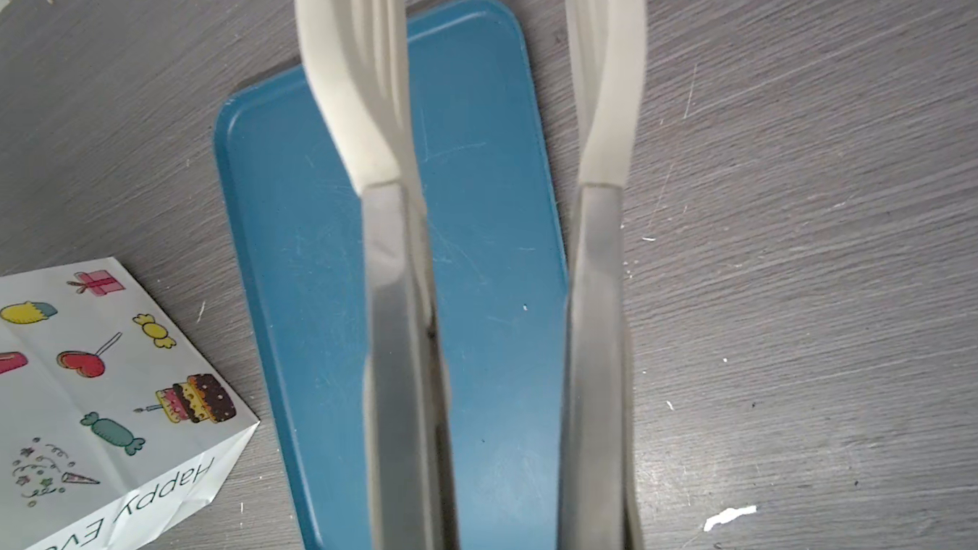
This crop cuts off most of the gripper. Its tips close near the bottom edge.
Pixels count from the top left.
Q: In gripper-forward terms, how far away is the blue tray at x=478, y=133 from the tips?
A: 262mm ahead.
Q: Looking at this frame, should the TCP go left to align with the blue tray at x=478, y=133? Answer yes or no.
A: yes
